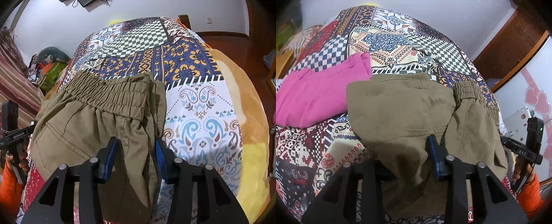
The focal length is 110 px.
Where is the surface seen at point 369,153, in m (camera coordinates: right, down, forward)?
(-0.048, 0.045, 0.099)

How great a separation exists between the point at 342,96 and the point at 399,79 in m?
0.087

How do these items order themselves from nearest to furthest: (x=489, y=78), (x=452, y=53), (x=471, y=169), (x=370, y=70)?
(x=471, y=169)
(x=370, y=70)
(x=452, y=53)
(x=489, y=78)

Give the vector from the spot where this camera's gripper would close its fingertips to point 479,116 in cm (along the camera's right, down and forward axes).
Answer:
(9.7, -2.7, 0.6)

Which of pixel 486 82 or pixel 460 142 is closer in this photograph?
pixel 460 142

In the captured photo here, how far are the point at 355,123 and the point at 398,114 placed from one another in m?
0.047

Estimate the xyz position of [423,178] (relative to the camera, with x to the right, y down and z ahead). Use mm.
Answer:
(9, 66, 87)

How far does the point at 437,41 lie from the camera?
1.207 ft

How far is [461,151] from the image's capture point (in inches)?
4.53

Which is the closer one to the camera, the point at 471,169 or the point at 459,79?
the point at 471,169

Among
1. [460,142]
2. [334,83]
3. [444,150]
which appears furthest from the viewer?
[334,83]

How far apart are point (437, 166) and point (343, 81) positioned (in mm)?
183

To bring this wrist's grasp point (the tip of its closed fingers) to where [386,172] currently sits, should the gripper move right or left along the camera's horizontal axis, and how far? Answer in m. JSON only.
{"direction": "left", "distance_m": 0.022}

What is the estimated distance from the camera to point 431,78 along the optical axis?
8.46 inches

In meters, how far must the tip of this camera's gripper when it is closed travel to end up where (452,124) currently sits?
0.052

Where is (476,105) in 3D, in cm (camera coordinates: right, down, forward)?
(9.9, -0.9, 14.8)

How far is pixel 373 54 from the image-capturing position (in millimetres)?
206

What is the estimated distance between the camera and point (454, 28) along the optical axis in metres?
1.172

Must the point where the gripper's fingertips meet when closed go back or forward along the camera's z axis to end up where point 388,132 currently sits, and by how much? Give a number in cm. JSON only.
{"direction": "back", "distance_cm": 3.3}

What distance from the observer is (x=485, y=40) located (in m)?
1.431

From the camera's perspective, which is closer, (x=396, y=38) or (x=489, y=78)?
(x=396, y=38)

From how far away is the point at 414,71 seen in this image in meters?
0.197

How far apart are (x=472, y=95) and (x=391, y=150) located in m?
0.152

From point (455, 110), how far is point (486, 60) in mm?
2204

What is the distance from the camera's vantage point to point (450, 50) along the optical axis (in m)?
0.365

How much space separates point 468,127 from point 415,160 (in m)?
0.087

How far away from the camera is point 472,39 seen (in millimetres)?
1415
